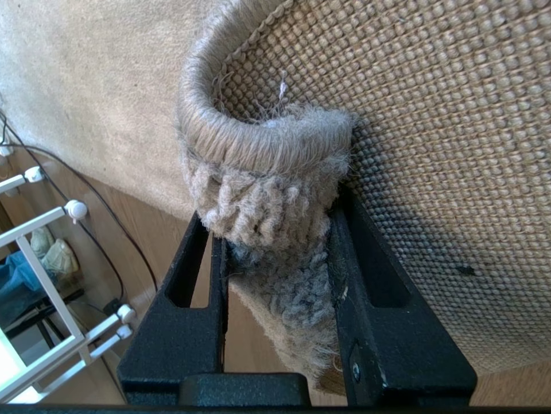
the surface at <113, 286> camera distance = 43.0 inches
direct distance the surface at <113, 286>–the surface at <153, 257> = 16.7 inches
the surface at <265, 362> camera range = 26.6 inches
